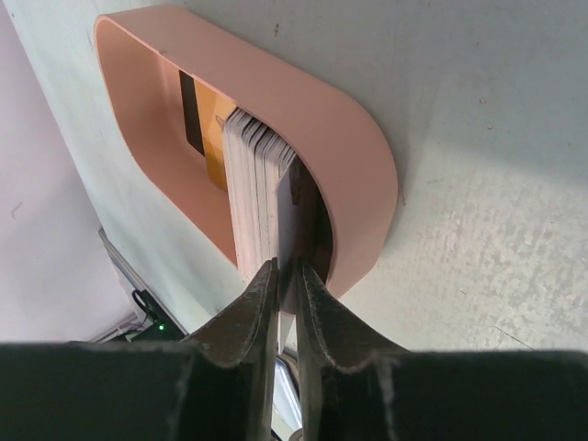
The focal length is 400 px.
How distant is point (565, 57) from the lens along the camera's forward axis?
0.099 m

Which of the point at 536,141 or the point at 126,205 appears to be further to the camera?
the point at 126,205

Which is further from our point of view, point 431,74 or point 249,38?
point 249,38

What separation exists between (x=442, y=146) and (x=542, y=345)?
0.081m

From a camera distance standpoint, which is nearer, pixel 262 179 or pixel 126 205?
pixel 262 179

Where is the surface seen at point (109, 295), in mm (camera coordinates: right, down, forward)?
(-442, 180, 943)

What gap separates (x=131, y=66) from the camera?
242 millimetres

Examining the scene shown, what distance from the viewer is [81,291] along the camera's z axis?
0.883 meters

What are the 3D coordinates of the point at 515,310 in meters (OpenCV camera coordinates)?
(0.081, 0.033, 0.144)

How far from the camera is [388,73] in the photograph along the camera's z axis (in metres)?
0.139

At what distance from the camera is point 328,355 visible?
65 mm

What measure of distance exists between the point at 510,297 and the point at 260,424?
0.382ft

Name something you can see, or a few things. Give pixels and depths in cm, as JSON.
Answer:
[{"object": "card", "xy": [288, 220], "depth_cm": 13.9}]

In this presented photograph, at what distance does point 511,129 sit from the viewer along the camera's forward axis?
0.116m

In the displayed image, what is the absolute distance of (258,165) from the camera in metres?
0.136

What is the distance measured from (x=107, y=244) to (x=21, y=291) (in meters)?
0.187

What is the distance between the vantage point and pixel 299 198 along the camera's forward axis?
5.54 inches

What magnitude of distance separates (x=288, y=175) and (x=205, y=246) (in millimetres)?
256
